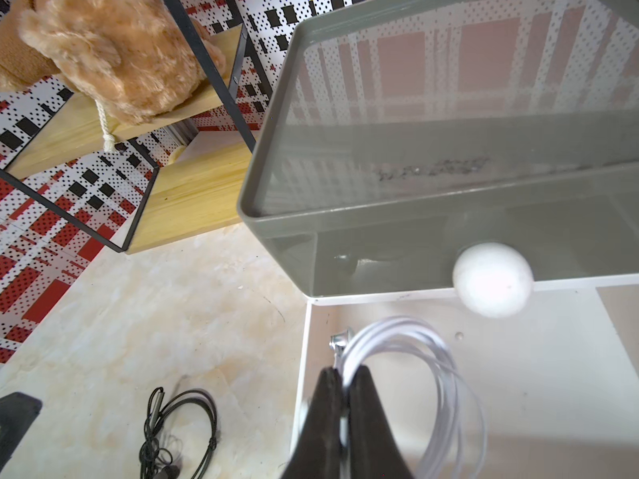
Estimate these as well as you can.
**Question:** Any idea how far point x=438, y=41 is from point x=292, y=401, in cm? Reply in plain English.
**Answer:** Roughly 31.4 centimetres.

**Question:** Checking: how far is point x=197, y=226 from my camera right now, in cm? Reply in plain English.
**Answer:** 45.6 centimetres or so.

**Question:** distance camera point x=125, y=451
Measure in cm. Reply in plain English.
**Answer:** It's about 30.6 centimetres away.

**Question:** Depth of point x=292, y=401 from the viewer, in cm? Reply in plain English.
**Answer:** Roughly 27.7 centimetres from the viewpoint.

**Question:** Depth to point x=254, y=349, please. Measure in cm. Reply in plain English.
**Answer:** It's 32.1 centimetres away.

